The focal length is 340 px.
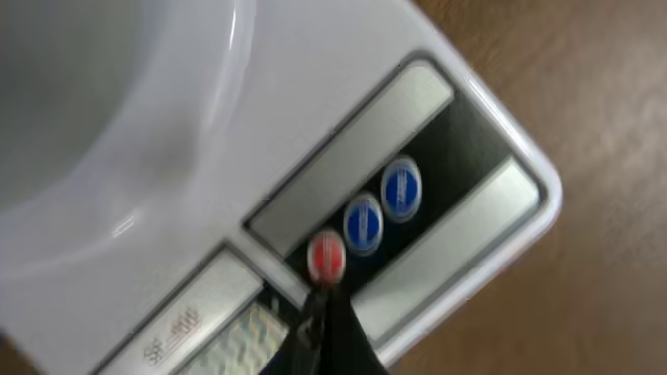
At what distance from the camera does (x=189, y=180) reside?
0.090 meters

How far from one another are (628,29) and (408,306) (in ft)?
0.350

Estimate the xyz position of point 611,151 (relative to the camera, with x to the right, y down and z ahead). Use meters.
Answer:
(0.087, -0.011, 0.105)

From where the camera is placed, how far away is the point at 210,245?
0.096 meters

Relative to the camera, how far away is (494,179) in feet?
0.304

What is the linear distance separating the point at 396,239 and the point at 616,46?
3.53 inches

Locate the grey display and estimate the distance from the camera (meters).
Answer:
[246,346], 0.102 meters

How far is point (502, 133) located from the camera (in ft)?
0.296

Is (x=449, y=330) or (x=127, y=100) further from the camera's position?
(x=449, y=330)

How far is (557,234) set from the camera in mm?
109

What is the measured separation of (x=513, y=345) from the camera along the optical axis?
0.114 metres

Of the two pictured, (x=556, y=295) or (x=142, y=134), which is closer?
(x=142, y=134)

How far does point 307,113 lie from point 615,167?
0.098m

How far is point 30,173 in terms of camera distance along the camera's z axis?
79 millimetres

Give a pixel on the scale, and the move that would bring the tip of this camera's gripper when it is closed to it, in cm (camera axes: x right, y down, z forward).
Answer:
(344, 63), offset (0.4, -6.6, -0.8)

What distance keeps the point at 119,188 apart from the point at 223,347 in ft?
0.183

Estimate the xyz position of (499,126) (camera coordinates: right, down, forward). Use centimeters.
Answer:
(4.4, -1.6, 9.0)

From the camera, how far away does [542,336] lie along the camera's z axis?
0.113 m

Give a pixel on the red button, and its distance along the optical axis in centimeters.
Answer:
(325, 256), 9.7 centimeters
